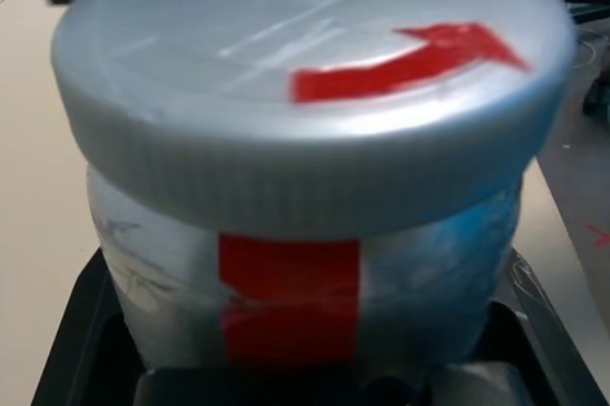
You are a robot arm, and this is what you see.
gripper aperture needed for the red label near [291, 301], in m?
0.015 metres
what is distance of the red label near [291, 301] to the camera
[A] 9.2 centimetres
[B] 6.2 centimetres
B
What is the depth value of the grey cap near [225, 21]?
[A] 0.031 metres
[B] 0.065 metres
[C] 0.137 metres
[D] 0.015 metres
B
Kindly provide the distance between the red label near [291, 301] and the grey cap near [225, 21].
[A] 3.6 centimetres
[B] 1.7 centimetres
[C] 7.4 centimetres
A
